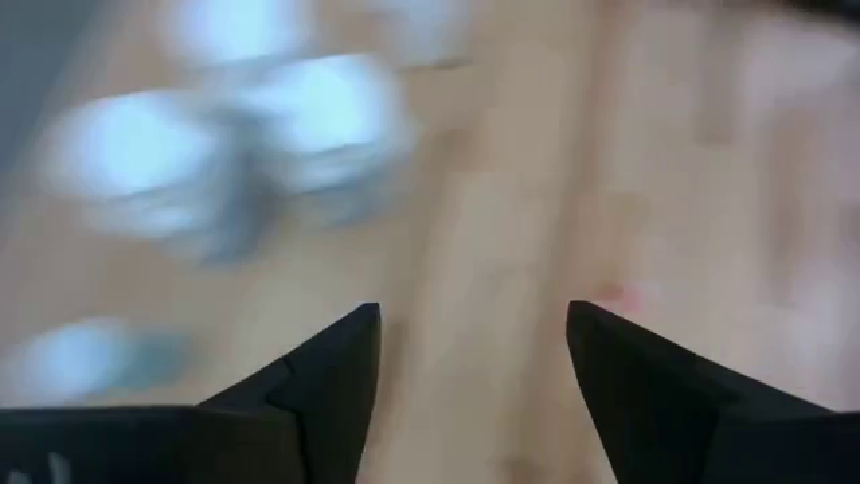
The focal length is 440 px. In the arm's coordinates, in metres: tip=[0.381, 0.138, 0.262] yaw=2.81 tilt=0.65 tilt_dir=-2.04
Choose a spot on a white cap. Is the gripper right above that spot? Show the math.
White cap: at (219, 31)
Where the gripper would land: (416, 363)
Gap right in the image ≈ -0.197 m
Gap up in the image ≈ 0.314 m
Image right, in the arm's axes = (cos(yaw), sin(yaw)) = (cos(2.81), sin(2.81)) = (-0.946, 0.326)
Image up, in the arm's axes = (-sin(yaw), cos(yaw)) = (-0.326, -0.946)
Move = gap right · image right + gap up · image up = -0.197 · (-0.946, 0.326) + 0.314 · (-0.326, -0.946) = (0.084, -0.361) m
Goal = tip + move = (0.381, 0.138) + (0.084, -0.361) = (0.465, -0.223) m
Length of the move = √(0.084² + (-0.361)²) = 0.371 m
Lined up (within 0.02 m)? 0.371 ≥ 0.02, so no
